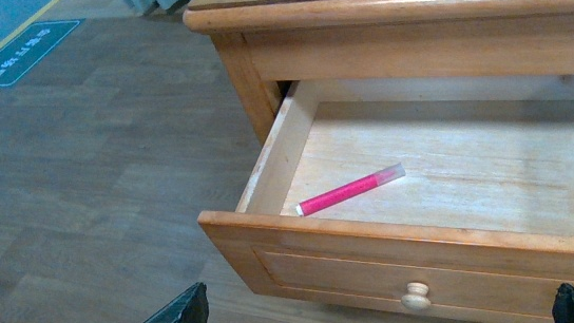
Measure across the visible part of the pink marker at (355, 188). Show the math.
Physical size ~ 13.0 cm
Edges: (297, 212), (403, 169)
Size in the image = sqrt((403 - 297)**2 + (212 - 169)**2) = 114 px
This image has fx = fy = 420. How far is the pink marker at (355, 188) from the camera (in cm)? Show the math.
Distance from the camera = focal length * physical size / size in the image = 420 * 13.0 / 114 = 47.9 cm
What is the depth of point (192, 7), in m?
0.412
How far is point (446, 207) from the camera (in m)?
0.446
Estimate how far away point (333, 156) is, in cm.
52.0
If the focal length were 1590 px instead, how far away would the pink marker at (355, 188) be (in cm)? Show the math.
Distance from the camera = focal length * physical size / size in the image = 1590 * 13.0 / 114 = 181.3 cm
